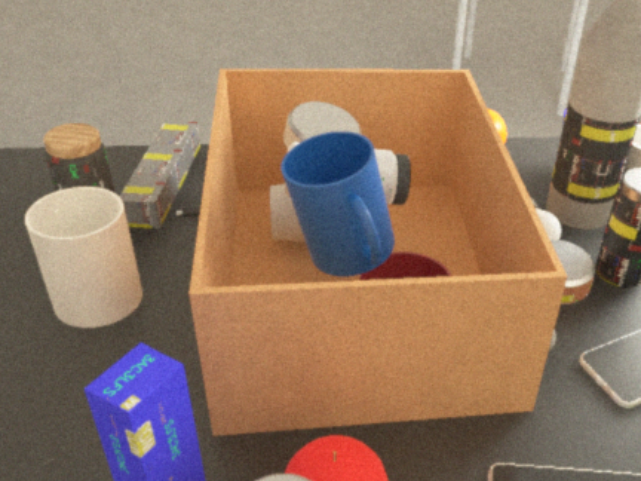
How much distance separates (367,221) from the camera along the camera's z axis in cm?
63.7

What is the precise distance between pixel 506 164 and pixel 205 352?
34.5 centimetres

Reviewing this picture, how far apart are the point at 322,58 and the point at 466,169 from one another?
2003mm

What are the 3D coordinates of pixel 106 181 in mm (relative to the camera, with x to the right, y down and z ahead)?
(-242, -67, 878)

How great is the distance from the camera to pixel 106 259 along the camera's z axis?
29.41 inches

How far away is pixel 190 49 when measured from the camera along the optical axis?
2844mm

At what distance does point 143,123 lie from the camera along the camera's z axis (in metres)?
2.385

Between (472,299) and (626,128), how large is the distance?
38.3 centimetres

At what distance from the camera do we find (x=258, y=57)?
9.187ft

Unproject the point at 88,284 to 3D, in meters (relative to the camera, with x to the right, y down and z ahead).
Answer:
(-0.225, 0.043, 0.753)

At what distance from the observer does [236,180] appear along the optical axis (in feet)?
3.189

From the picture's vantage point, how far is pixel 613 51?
2.543ft

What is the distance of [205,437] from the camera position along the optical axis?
0.670 meters
